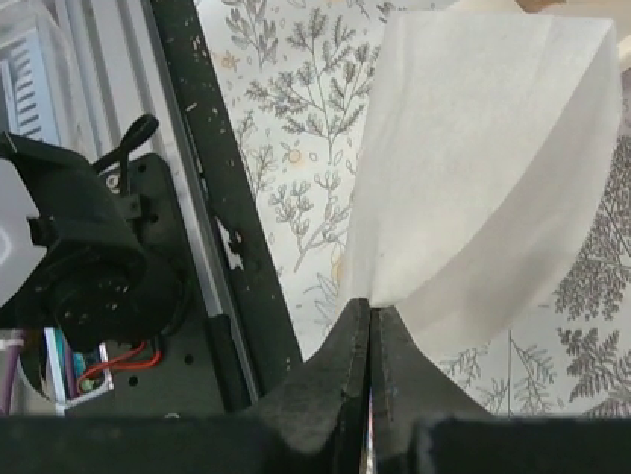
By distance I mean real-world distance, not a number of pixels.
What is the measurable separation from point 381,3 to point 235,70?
116mm

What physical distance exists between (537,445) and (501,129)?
0.367 ft

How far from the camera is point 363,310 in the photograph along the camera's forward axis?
0.131 meters

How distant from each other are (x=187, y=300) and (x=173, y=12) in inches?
9.59

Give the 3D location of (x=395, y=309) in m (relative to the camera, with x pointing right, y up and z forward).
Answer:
(0.018, -0.016, 0.134)

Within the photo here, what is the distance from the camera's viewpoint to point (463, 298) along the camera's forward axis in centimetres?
14.4

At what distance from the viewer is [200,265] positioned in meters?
0.409

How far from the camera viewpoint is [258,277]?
1.318 feet

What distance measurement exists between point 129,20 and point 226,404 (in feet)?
1.025

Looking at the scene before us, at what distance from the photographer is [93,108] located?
1.539ft

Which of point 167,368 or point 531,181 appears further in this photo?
point 167,368

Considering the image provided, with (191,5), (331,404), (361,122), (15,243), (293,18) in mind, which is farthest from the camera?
(191,5)

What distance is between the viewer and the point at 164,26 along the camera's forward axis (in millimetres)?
490

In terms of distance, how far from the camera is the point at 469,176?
0.450ft

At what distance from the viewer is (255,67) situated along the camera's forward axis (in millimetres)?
437

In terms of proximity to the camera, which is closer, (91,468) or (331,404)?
(91,468)

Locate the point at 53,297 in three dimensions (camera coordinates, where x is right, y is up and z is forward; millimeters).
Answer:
(-119, -28, 285)

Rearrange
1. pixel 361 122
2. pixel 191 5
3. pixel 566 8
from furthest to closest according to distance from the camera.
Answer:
pixel 191 5, pixel 361 122, pixel 566 8

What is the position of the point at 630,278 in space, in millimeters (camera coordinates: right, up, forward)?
(181, -24, 324)

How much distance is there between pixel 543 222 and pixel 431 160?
0.031m

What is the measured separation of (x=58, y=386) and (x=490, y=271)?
1.181ft

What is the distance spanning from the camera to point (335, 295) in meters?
0.374

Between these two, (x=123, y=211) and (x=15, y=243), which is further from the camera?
(x=123, y=211)
